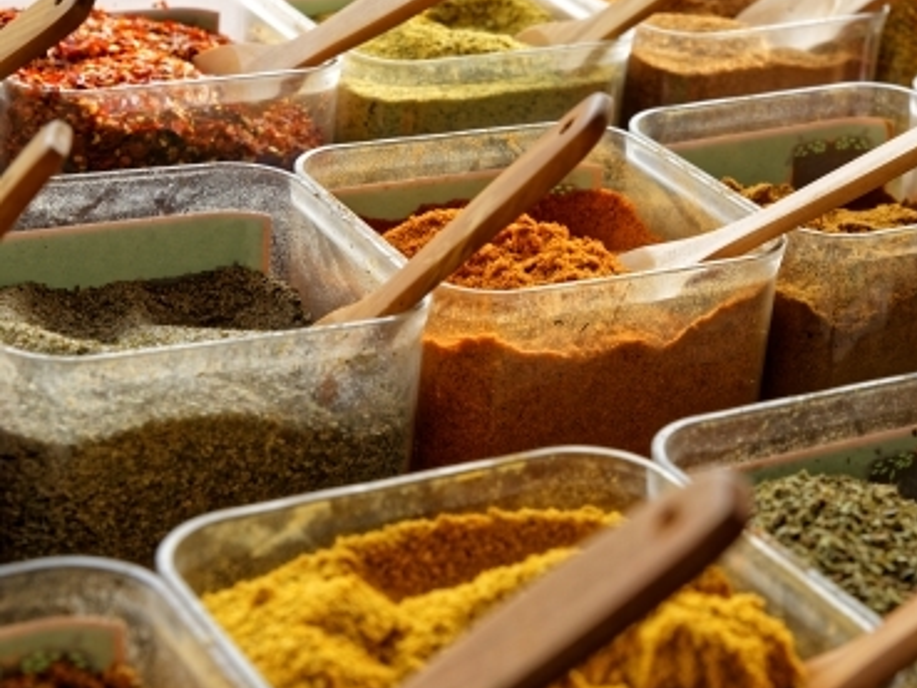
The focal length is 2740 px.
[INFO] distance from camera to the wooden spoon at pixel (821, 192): 111.6 centimetres
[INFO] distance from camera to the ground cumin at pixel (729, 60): 131.9 centimetres
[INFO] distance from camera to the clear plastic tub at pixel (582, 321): 105.2 centimetres
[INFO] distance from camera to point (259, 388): 99.0 centimetres
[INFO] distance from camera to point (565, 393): 105.1 centimetres
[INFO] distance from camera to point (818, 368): 112.4 centimetres
